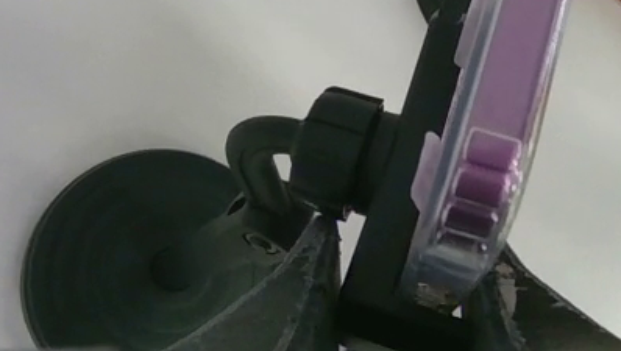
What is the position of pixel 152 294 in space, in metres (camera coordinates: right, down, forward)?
(-0.065, 0.050, 0.300)

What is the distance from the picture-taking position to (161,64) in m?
0.341

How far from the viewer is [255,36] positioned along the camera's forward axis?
1.196ft

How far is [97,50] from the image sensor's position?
1.085ft

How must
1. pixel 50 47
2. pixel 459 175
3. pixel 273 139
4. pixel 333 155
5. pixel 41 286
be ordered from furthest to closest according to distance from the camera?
pixel 50 47 → pixel 41 286 → pixel 273 139 → pixel 333 155 → pixel 459 175

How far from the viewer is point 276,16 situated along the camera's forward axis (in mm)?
372

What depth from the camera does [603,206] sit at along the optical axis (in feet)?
1.432

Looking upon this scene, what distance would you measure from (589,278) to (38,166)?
0.322m

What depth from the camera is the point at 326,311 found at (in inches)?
4.02

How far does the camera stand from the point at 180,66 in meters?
0.345

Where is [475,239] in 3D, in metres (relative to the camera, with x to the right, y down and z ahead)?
(0.022, 0.009, 0.089)

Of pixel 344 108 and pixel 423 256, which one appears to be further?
pixel 344 108

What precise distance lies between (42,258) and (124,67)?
0.317 feet

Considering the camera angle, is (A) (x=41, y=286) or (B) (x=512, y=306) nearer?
(B) (x=512, y=306)

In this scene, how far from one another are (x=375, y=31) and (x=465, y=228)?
0.322m

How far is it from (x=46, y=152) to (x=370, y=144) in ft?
0.726

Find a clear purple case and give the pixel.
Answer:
(515,28)

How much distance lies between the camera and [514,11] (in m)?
0.088
